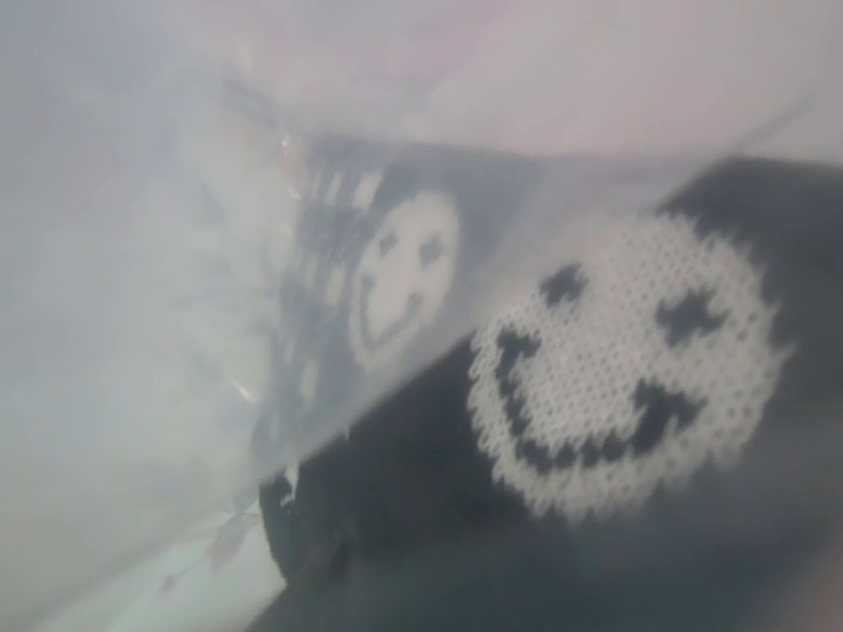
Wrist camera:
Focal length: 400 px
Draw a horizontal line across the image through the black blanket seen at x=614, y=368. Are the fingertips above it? No.
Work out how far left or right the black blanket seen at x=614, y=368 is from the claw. Right by 1.0 inches.
